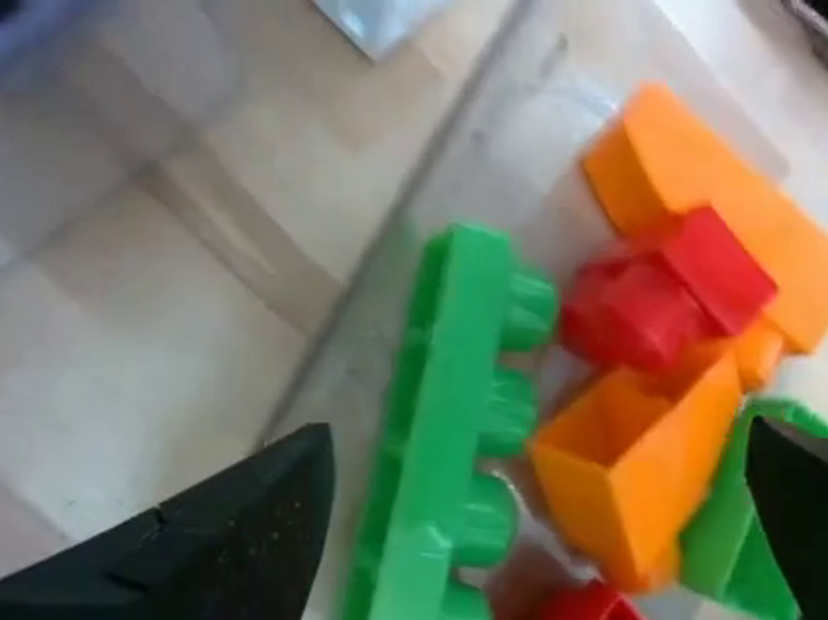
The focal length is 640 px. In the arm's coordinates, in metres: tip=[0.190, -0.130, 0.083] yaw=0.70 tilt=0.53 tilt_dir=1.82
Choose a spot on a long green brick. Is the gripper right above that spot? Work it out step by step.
Long green brick: pixel (441, 470)
Where the gripper would land: (474, 445)
Gap right in the image ≈ -0.009 m
Gap up in the image ≈ -0.006 m
Image right, in the arm's axes = (cos(yaw), sin(yaw)) = (cos(0.70), sin(0.70)) = (0.765, 0.644)
Image up, in the arm's axes = (-sin(yaw), cos(yaw)) = (-0.644, 0.765)
Move = gap right · image right + gap up · image up = -0.009 · (0.765, 0.644) + (-0.006) · (-0.644, 0.765) = (-0.003, -0.010) m
Goal = tip + move = (0.190, -0.130) + (-0.003, -0.010) = (0.187, -0.140) m
Length of the move = √((-0.003)² + (-0.010)²) = 0.010 m
Lined up (within 0.02 m)? 0.010 < 0.02, so yes
